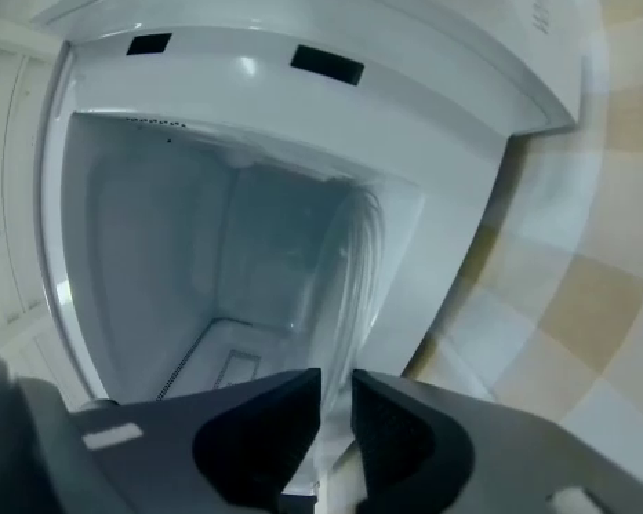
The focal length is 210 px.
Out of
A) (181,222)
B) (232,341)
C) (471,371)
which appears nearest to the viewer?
(471,371)

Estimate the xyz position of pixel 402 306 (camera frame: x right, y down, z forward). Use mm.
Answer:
(37, 23, 90)

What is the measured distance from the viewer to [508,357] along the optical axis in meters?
0.061

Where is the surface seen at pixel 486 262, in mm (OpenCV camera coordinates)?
(83, 2, 86)

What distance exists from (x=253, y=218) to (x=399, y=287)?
28.5 cm

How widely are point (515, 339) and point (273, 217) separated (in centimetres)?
32.1

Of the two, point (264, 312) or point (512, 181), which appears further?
point (264, 312)

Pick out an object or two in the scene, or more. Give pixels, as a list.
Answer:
- clear glass turntable plate [356,265]

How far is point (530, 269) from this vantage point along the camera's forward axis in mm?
62

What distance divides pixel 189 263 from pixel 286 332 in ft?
0.708

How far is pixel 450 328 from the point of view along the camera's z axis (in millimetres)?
99

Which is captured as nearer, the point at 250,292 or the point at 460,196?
the point at 460,196

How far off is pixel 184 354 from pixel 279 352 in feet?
0.528

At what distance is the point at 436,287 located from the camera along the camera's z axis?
0.086m

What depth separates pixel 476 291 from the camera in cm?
8.8

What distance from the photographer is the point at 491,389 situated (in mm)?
62

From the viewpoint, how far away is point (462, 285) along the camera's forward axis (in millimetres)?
98

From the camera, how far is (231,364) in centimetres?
31.5
